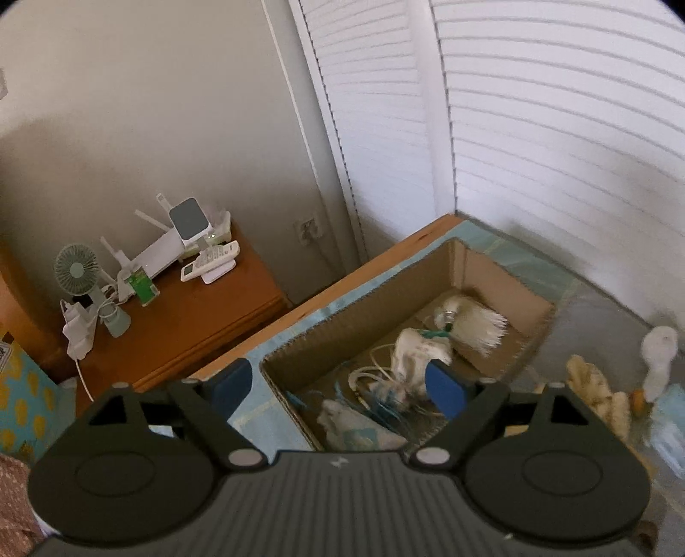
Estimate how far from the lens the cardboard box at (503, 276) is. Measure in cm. Approx. 27.1 cm.
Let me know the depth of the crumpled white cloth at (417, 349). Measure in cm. Approx. 25.9 cm.
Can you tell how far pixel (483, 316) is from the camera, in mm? Approx. 295 mm.
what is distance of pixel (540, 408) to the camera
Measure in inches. Approx. 2.8 in.
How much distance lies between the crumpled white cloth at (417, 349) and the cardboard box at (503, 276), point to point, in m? Approx. 0.108 m.
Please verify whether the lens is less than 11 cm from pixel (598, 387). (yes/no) No.
